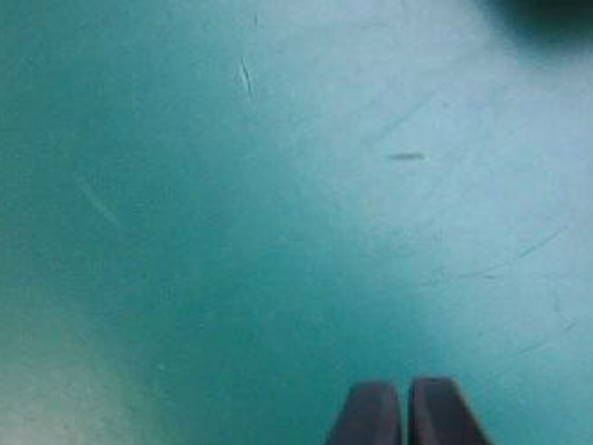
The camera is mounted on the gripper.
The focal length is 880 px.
Is point <392, 404> at a shallower depth than point <11, 74>? Yes
What's the camera's distance to point <286, 392>, in mm? 244mm
Based on this photo, what's the distance between point <199, 315> and point <22, 70>, in mm? 86mm
Checking: how far is point <22, 70> from my camera right now, in mm? 261mm
